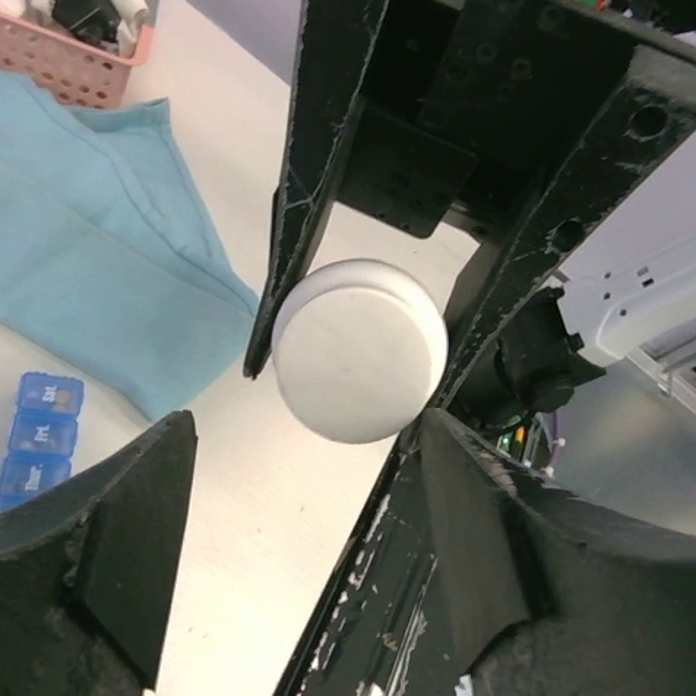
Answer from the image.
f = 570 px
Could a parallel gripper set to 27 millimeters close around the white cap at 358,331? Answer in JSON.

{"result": false}

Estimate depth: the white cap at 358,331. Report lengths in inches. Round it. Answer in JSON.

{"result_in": 6}

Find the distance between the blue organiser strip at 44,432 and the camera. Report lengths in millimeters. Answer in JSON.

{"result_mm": 360}

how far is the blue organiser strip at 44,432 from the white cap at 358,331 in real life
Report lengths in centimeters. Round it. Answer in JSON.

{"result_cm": 29}

